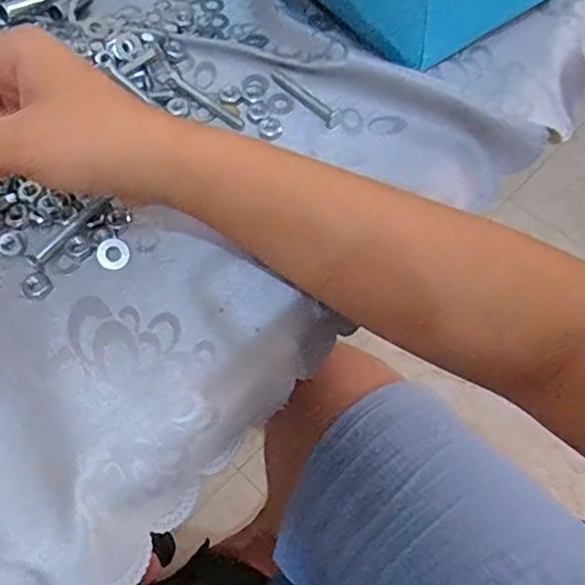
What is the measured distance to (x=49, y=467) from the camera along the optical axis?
0.260 meters

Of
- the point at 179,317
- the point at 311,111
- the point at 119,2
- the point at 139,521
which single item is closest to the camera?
the point at 139,521

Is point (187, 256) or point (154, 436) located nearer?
point (154, 436)

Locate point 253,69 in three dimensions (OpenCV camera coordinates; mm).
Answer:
(-25, -141, 378)

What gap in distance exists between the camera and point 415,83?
0.366 m

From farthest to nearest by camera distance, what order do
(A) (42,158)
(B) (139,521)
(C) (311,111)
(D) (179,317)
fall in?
(C) (311,111), (D) (179,317), (B) (139,521), (A) (42,158)

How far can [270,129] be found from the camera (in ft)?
1.175

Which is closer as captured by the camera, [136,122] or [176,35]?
[136,122]

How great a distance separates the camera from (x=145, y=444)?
269mm

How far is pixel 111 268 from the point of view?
30.9 cm

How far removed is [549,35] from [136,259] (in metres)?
0.312

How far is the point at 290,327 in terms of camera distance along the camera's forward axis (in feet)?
1.007

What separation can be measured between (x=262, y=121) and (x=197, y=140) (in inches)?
4.52

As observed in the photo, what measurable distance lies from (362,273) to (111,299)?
0.421ft

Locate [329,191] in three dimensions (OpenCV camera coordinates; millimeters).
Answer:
(16, -45, 268)

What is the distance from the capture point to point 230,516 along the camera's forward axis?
0.964m

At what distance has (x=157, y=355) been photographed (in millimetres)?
288

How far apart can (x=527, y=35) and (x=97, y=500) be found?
0.385m

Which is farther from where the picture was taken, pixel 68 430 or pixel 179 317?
pixel 179 317

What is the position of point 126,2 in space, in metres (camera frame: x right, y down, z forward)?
(-0.115, -0.200, 0.407)

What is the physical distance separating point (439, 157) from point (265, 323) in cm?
15.2

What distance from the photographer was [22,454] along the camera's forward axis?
0.263 m

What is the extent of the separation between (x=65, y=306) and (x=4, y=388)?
0.050 metres
